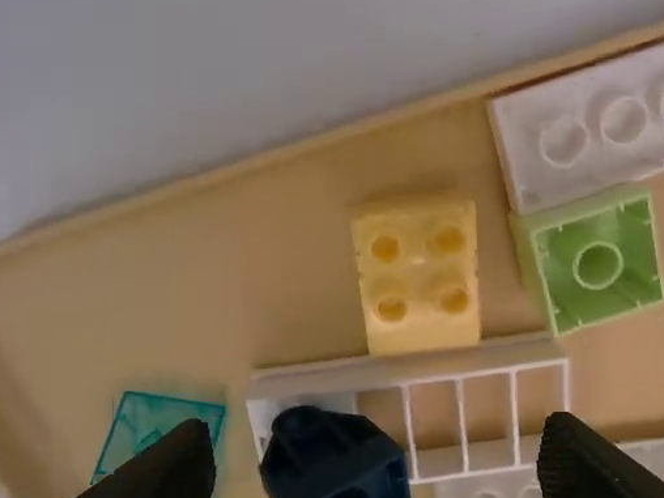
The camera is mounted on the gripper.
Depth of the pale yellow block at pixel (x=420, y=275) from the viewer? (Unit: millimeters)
137 mm.

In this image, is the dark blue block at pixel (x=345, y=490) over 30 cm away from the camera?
No.

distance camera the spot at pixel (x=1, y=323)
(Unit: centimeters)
16.8 cm.

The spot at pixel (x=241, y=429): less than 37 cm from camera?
Yes.

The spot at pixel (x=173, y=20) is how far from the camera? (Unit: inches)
5.5 in.

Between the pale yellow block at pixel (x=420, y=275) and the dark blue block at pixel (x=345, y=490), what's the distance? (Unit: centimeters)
5.8 cm.

